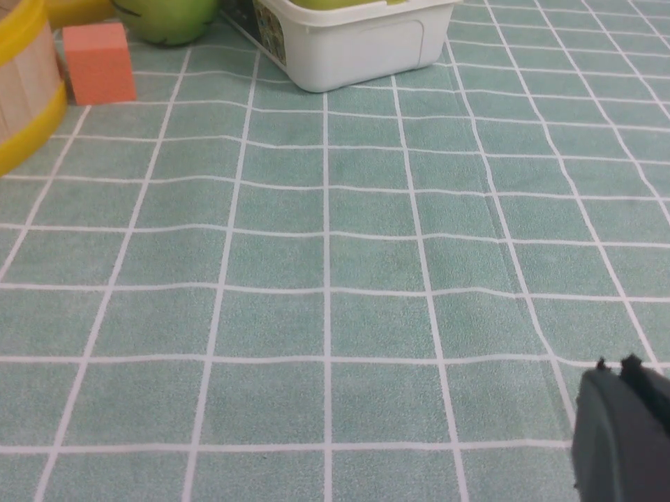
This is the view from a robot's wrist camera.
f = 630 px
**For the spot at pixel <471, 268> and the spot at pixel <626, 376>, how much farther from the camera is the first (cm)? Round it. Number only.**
21

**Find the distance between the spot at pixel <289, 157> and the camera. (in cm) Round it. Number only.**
37

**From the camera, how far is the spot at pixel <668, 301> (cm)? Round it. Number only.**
30

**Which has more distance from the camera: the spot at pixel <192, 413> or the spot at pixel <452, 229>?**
spot at pixel <452, 229>

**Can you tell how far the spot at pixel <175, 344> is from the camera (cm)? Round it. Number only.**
27

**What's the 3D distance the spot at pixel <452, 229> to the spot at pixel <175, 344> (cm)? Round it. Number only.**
15

